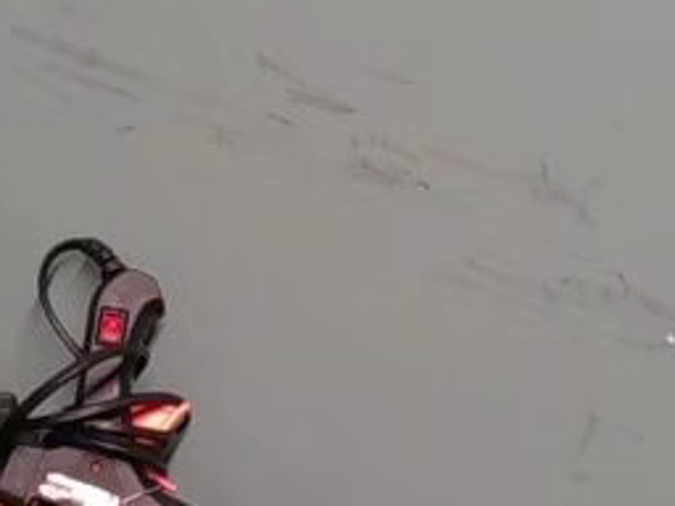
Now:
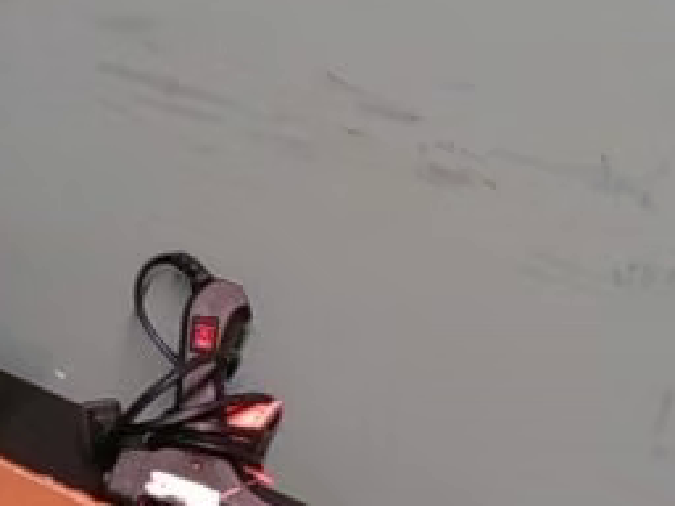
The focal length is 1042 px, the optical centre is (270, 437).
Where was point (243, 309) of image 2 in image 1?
[156, 303]
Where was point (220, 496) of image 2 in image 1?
[119, 502]
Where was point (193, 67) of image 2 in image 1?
[116, 40]
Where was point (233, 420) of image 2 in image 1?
[138, 420]
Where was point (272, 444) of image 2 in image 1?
[179, 449]
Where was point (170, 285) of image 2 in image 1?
[77, 273]
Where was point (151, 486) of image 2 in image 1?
[46, 487]
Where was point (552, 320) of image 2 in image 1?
[479, 333]
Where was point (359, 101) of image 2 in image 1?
[291, 89]
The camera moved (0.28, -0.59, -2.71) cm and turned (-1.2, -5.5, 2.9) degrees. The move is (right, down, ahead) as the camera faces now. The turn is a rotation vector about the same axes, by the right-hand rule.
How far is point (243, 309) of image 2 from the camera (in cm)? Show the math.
Match in image 1: (156, 303)
Lens distortion: small
Without the rotation = (156, 303) rotated by (1.2, 5.5, -2.9) degrees = (249, 285)
Disparity in y = 285 − 309 = -24 px
Pixels from centre = 285 − 437 = -152 px
Depth = (focal length × move down − pixels from centre × move ahead) / disparity = (1042 × (-0.59) − (-152) × (-2.71)) / (-24) = (-614.78 − 411.92) / (-24) = -1026.7 / (-24) = 42.8 cm
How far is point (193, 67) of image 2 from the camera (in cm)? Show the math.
Match in image 1: (116, 40)
Lens distortion: small
Without the rotation = (116, 40) rotated by (1.2, 5.5, -2.9) degrees = (196, 25)
Disparity in y = 25 − 67 = -42 px
Pixels from centre = 25 − 437 = -412 px
Depth = (focal length × move down − pixels from centre × move ahead) / disparity = (1042 × (-0.59) − (-412) × (-2.71)) / (-42) = (-614.78 − 1116.52) / (-42) = -1731.3 / (-42) = 41.2 cm
